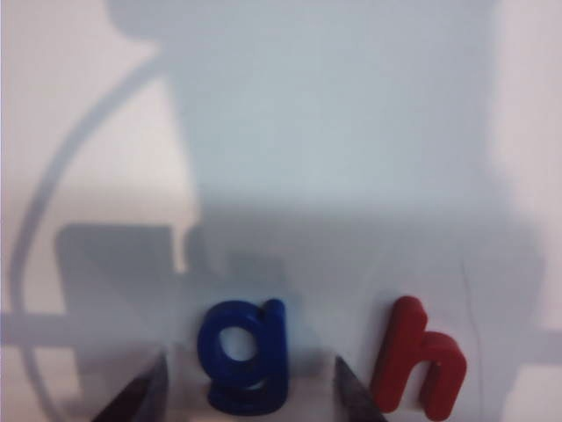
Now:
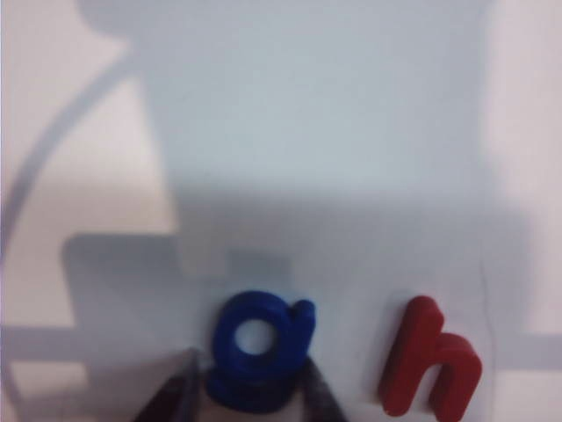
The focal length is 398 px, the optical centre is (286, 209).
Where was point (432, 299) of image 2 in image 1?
[417, 299]
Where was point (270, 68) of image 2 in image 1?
[256, 84]
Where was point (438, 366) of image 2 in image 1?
[425, 364]
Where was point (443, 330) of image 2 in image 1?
[428, 328]
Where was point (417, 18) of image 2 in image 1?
[390, 37]
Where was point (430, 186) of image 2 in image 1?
[410, 191]
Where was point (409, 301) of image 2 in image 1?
[395, 301]
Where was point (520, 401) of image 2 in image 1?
[508, 399]
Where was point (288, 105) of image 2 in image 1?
[274, 119]
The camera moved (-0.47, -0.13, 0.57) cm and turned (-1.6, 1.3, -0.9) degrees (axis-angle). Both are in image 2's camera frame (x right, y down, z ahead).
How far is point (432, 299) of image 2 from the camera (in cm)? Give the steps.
Same point in image 1: (417, 299)
Lens distortion: small
With the camera's turn undone = (417, 299) rotated by (1.6, -1.3, 0.9) degrees = (405, 289)
Shift in x = 405 − 432 = -27 px
Pixels from centre = 405 − 286 = 119 px
Depth = (focal length × move right − pixels from centre × move ahead) ÷ shift = (398 × (-0.47) − 119 × 0.57) ÷ (-27) = (-187.06 − 67.83) ÷ (-27) = -254.89 ÷ (-27) = 9.4 cm
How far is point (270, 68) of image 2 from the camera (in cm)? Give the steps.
Same point in image 1: (256, 84)
Lens distortion: small
With the camera's turn undone = (256, 84) rotated by (1.6, -1.3, 0.9) degrees = (249, 71)
Shift in x = 249 − 270 = -21 px
Pixels from centre = 249 − 286 = -37 px
Depth = (focal length × move right − pixels from centre × move ahead) ÷ shift = (398 × (-0.47) − (-37) × 0.57) ÷ (-21) = (-187.06 − (-21.09)) ÷ (-21) = -165.97 ÷ (-21) = 7.9 cm
